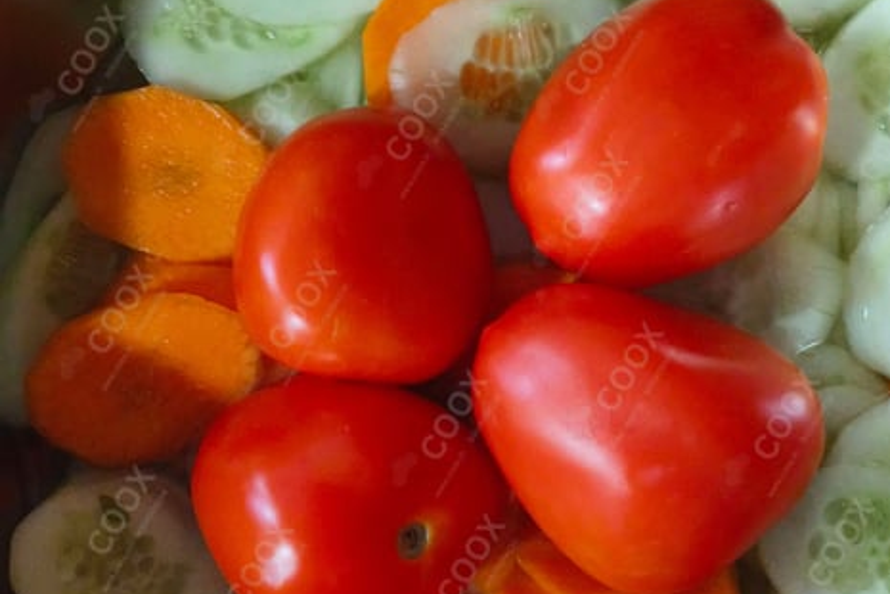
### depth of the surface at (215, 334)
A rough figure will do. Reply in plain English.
Judging by eye, the surface at (215, 334) is 39 cm from the camera.

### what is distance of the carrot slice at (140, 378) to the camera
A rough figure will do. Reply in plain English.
The camera sees the carrot slice at (140, 378) at a depth of 39 cm.

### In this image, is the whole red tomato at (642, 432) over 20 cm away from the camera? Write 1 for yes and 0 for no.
1

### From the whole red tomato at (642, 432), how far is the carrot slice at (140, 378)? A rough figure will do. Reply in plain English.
The estimated distance from the carrot slice at (140, 378) to the whole red tomato at (642, 432) is 10 cm.

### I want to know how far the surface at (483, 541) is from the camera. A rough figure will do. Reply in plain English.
The distance from the camera to the surface at (483, 541) is 39 cm.

